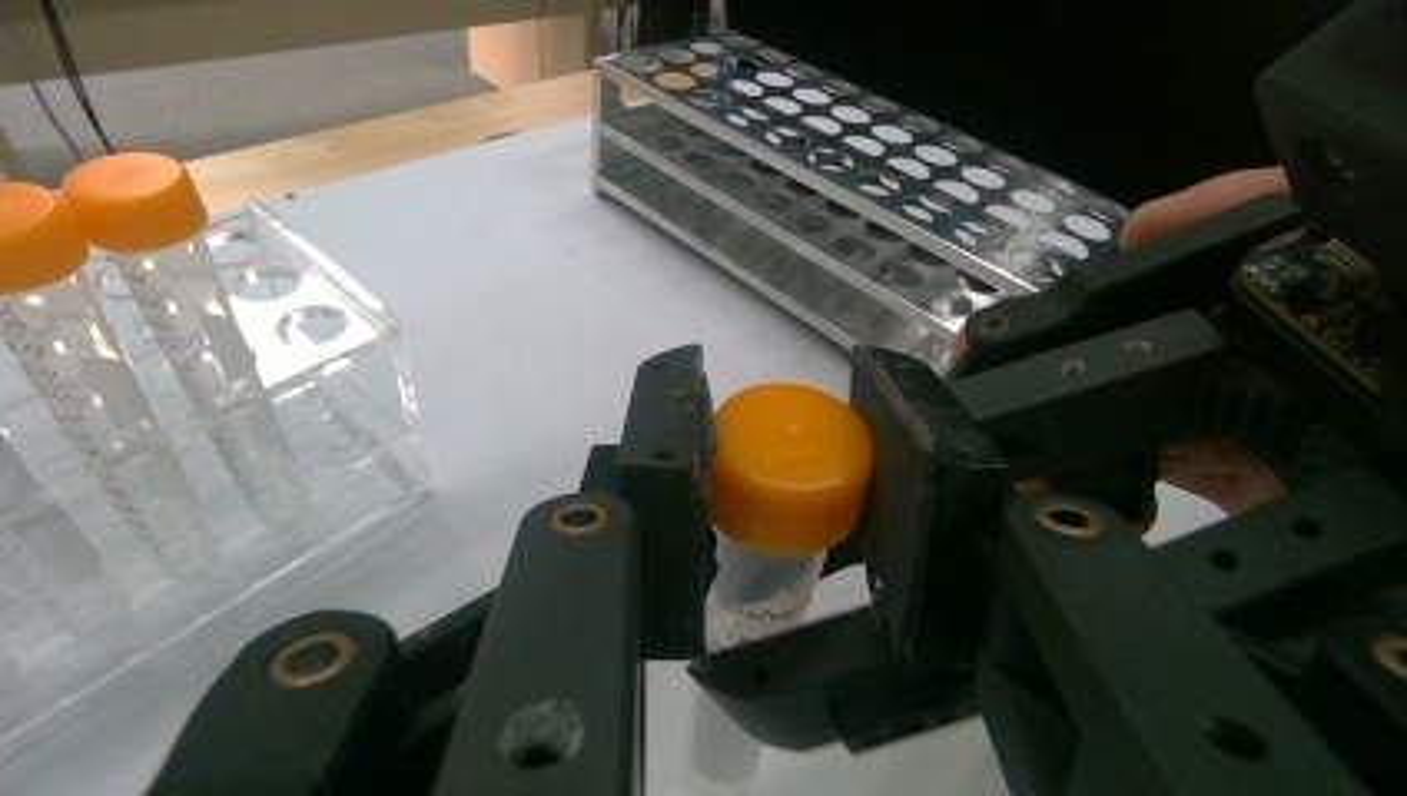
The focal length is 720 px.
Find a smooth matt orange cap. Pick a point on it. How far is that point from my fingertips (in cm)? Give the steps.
Where the fingertips would meet: pixel (766, 411), depth: about 11.2 cm
Smooth matt orange cap: pixel (41, 240), depth: about 12.8 cm
Ahead = object depth - fingertip depth = 12.8 - 11.2 = 1.6 cm
Right of the fingertips: about -12.8 cm
Down from the fingertips: about -3.0 cm
Straight-line distance = sqrt(ahead^2 + right^2 + down^2) = sqrt(1.6^2 + (-12.8)^2 + (-3.0)^2) = 13.2 cm
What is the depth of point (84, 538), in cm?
16.3
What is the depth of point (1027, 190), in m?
0.299
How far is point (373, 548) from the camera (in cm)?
22.4
